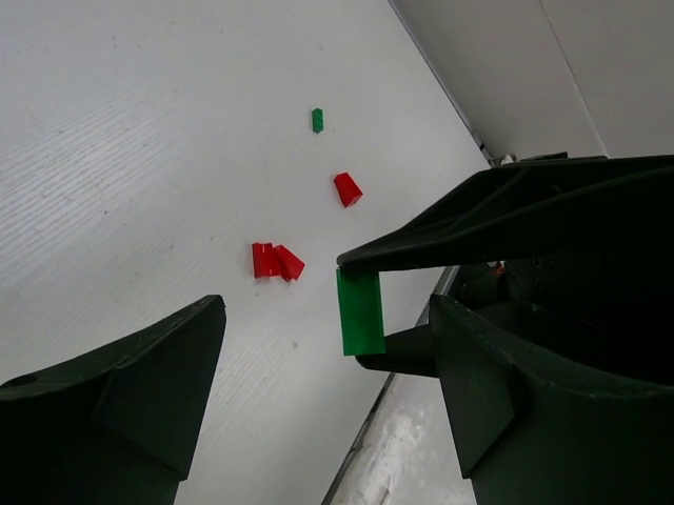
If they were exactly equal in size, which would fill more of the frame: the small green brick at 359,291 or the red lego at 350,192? The small green brick.
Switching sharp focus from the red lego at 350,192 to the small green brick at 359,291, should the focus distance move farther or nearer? Nearer.
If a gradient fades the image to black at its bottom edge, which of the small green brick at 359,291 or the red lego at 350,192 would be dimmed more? The small green brick.
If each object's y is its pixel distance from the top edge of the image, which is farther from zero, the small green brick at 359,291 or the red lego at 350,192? The small green brick.
